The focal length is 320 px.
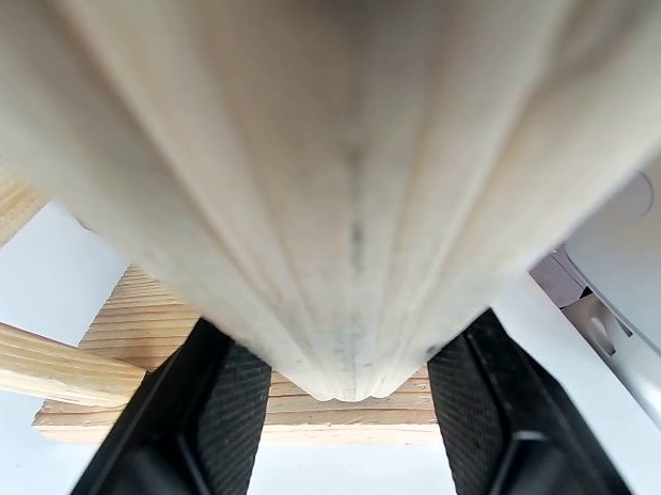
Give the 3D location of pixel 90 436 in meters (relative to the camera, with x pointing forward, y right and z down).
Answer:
(0.166, -0.125, 0.098)

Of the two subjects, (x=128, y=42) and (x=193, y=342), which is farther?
(x=193, y=342)

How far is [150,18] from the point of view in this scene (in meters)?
0.03

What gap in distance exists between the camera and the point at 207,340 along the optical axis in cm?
6.1

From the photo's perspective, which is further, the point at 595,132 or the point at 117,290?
the point at 117,290

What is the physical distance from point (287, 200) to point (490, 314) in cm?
5.2

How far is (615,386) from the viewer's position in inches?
6.53

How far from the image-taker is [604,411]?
0.16 metres

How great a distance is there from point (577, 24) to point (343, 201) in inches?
1.03

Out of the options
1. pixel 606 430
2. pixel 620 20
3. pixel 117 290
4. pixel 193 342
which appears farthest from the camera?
pixel 117 290

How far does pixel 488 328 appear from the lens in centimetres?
6.2

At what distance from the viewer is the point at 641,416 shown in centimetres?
15.3

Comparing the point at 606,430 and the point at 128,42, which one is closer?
the point at 128,42

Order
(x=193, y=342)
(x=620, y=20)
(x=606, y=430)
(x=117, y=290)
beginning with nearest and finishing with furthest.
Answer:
(x=620, y=20) → (x=193, y=342) → (x=606, y=430) → (x=117, y=290)

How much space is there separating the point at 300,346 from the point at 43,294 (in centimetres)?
31.4

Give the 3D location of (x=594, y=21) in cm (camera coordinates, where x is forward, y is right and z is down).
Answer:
(2.7, 2.2, -1.9)

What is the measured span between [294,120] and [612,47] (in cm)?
3.0

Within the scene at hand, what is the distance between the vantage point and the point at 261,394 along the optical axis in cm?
7.2

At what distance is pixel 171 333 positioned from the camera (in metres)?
0.18

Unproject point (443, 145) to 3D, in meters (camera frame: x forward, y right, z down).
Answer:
(0.035, 0.012, -0.011)

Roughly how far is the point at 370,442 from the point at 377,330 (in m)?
0.12

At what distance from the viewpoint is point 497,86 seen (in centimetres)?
3.2

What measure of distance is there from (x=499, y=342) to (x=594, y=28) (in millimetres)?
49
